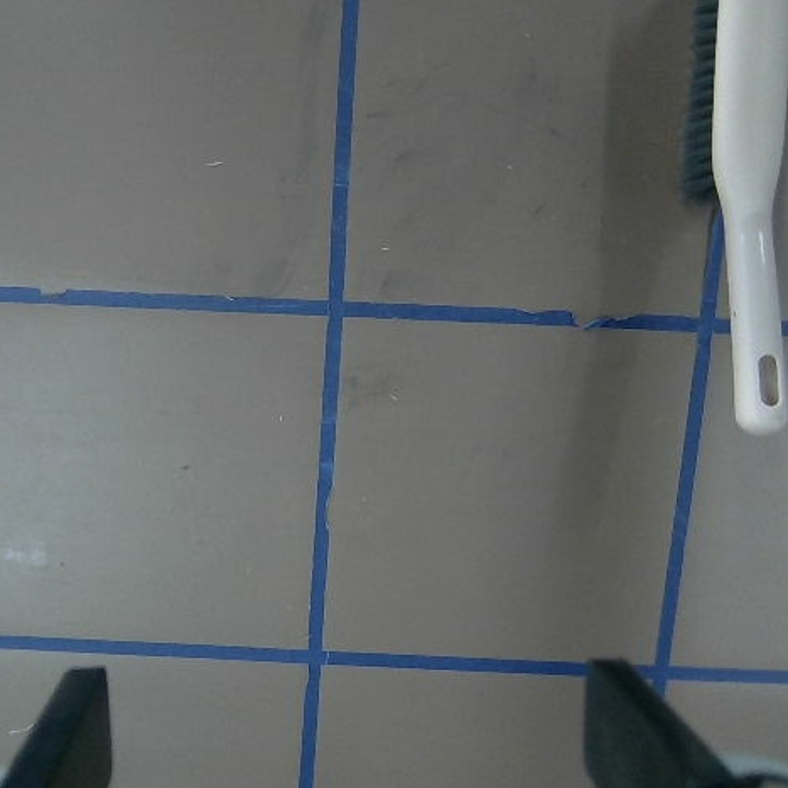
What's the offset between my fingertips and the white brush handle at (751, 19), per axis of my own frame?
Move the gripper 9 in right, 9 in up and 11 in forward.
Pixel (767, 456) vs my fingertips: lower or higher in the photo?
Pixel (767, 456) is higher in the photo.
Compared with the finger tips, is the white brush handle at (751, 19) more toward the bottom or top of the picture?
The white brush handle at (751, 19) is closer to the top edge than the finger tips.
